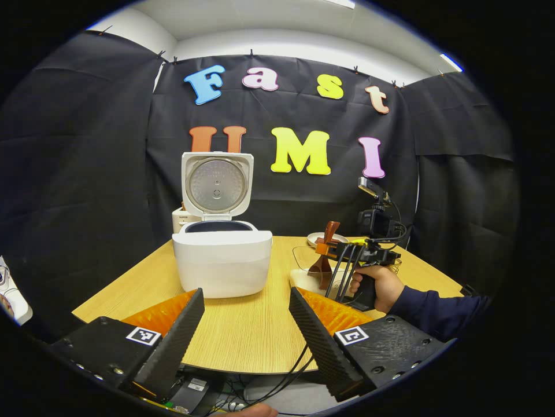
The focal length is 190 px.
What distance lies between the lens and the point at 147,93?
2.223 ft

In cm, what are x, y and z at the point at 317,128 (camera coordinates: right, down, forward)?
(25.7, -54.7, 100.6)

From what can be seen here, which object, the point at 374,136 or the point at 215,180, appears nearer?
the point at 215,180

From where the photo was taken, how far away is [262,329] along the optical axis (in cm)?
29.2

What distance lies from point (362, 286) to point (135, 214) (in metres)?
1.02

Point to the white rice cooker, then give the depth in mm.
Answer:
[222,260], 351 mm

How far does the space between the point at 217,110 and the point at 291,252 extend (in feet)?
3.11

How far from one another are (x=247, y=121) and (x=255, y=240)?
853 millimetres

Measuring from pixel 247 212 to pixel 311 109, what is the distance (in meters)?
0.82

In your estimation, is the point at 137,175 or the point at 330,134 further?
the point at 330,134

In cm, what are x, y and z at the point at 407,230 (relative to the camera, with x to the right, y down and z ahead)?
(97.4, 17.2, 110.3)

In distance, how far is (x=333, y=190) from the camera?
104.6 cm

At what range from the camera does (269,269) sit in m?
0.57

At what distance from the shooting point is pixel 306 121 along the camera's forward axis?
0.99 metres

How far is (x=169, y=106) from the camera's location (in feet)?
2.63

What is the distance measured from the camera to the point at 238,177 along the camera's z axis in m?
0.55

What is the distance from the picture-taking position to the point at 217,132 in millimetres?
904

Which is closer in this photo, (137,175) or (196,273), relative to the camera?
(196,273)
